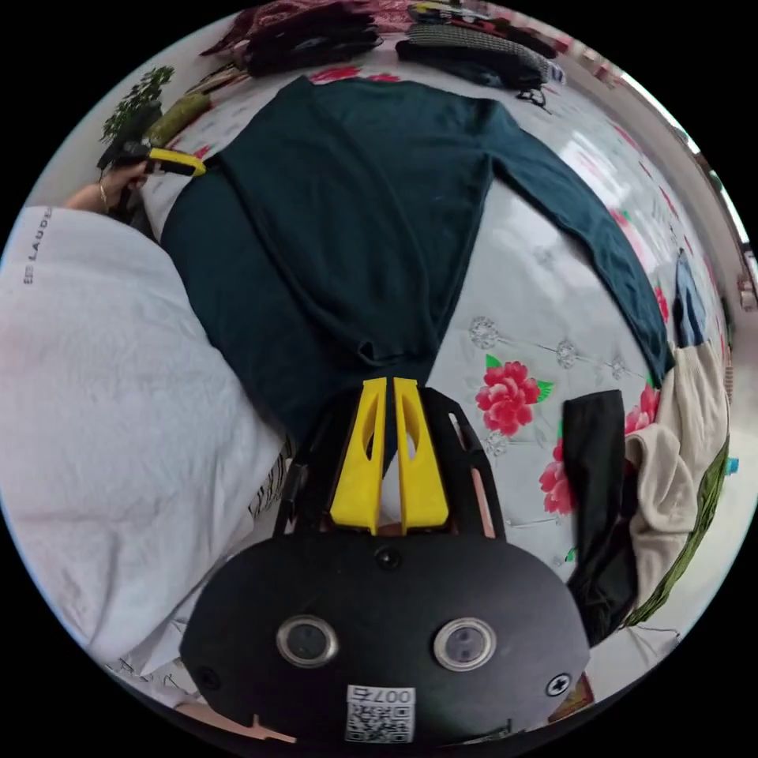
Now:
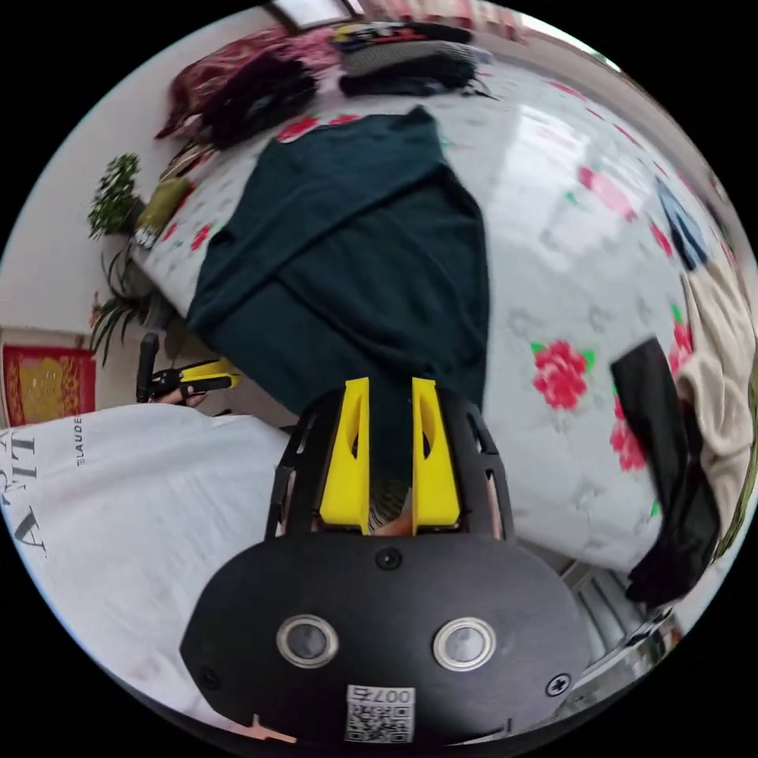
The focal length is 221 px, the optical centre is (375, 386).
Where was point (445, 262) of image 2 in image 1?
[424, 243]
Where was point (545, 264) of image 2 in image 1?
[531, 281]
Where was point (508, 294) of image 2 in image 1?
[480, 297]
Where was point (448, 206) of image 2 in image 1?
[450, 189]
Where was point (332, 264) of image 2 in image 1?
[304, 213]
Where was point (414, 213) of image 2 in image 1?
[411, 185]
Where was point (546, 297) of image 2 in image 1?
[520, 314]
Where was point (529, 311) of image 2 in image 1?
[496, 322]
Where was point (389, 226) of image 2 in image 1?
[379, 189]
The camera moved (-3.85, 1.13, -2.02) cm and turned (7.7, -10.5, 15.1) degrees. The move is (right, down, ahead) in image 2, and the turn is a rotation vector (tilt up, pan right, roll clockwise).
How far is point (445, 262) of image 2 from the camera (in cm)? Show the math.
Match in image 1: (424, 243)
Lens distortion: too large to triangulate
Depth by eye ≈ 28.8 cm
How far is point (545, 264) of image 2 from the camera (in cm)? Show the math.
Match in image 1: (531, 281)
Lens distortion: too large to triangulate
Depth by eye ≈ 25.5 cm
